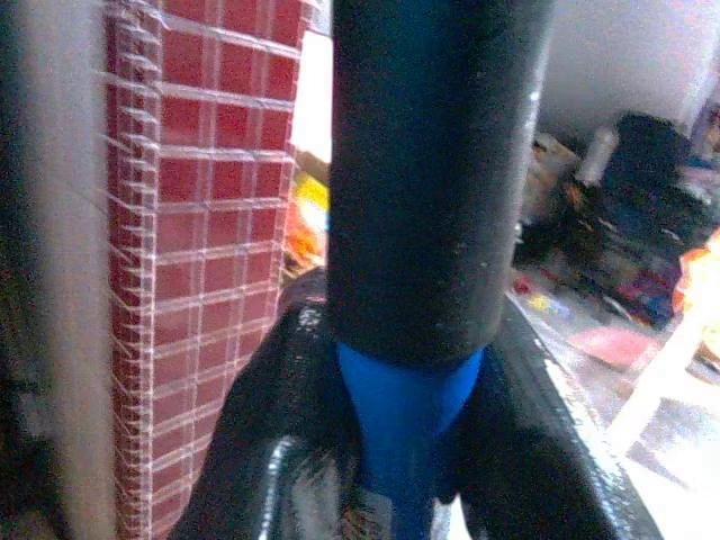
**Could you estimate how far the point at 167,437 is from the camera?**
That's 504mm.

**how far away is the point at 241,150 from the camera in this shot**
About 435mm from the camera.

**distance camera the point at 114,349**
Roughly 465mm.

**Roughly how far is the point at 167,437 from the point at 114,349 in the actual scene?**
Approximately 118mm.

